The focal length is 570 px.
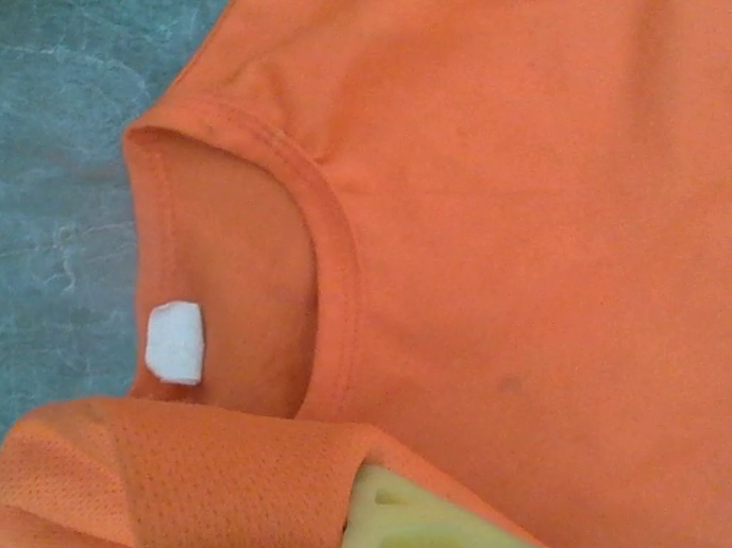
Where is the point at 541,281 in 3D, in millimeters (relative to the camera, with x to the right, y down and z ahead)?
(59, 3, 196)

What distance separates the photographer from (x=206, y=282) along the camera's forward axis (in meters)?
0.186

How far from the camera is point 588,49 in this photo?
0.670 feet

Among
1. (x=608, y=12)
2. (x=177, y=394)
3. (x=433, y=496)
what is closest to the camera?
(x=433, y=496)

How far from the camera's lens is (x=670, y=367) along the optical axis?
0.198 metres

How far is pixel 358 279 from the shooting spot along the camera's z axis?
0.625ft

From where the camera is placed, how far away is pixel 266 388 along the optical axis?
0.185 metres

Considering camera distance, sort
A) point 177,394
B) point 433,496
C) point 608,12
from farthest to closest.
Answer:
point 608,12
point 177,394
point 433,496

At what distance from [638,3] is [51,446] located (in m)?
0.226

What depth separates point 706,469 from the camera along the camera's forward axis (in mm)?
196

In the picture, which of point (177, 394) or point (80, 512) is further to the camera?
point (177, 394)

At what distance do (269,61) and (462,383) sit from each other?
0.416 ft

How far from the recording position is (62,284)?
18.2cm

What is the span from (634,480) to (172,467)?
176mm

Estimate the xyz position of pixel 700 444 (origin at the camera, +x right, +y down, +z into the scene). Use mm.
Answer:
(113, 58, 196)

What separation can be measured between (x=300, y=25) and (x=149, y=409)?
0.159m

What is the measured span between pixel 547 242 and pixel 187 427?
0.153 metres

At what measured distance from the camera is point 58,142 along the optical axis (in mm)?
185

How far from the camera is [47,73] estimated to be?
0.187 meters

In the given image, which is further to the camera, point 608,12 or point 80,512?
point 608,12

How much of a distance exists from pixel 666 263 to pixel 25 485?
19.9 cm

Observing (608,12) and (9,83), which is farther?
(608,12)

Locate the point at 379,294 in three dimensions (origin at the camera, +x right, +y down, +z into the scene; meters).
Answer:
(0.004, 0.007, 0.191)
